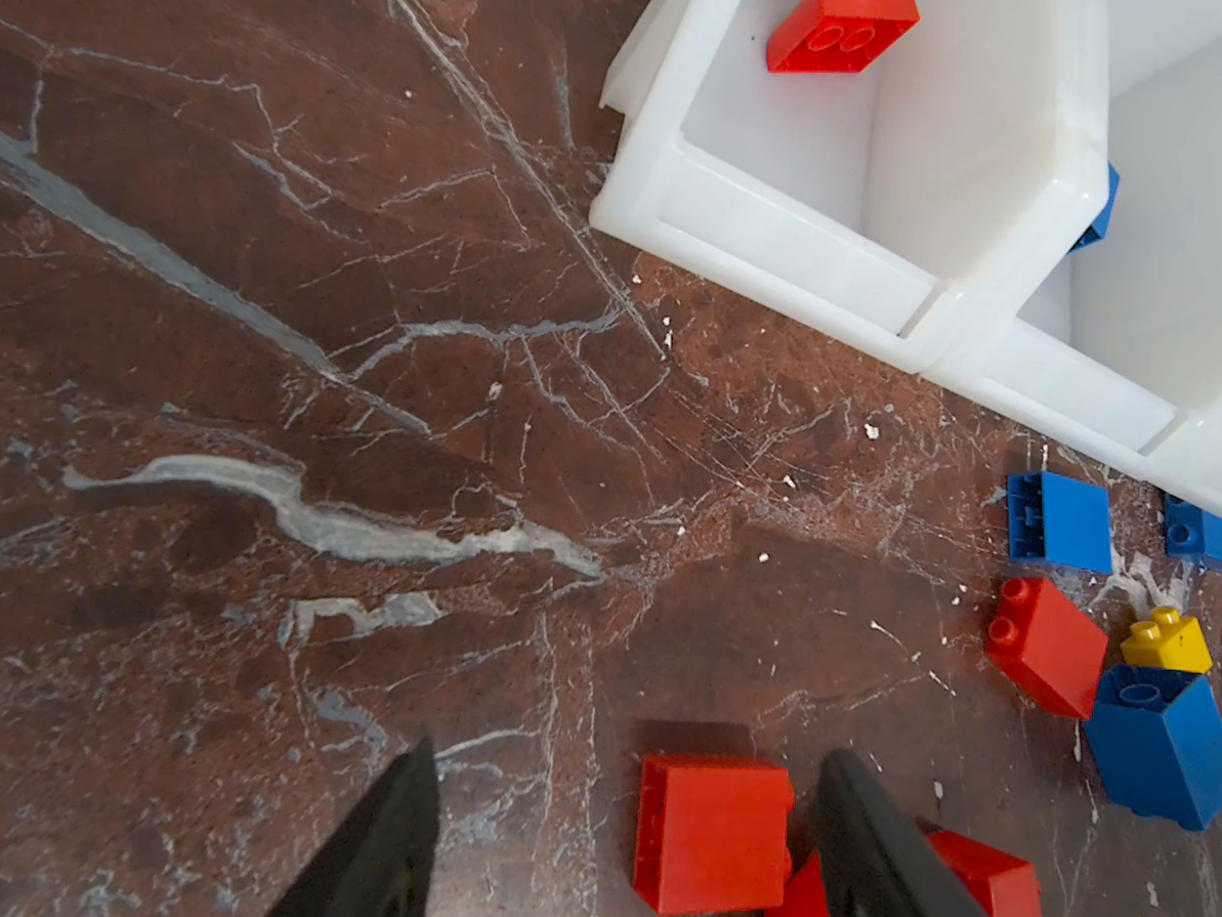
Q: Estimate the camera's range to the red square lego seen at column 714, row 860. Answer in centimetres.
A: 18.0 cm
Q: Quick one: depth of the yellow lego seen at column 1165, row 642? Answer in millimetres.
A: 276 mm
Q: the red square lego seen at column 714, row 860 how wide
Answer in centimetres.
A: 4.1 cm
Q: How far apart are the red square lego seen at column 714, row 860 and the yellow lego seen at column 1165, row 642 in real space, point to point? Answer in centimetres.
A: 21.7 cm
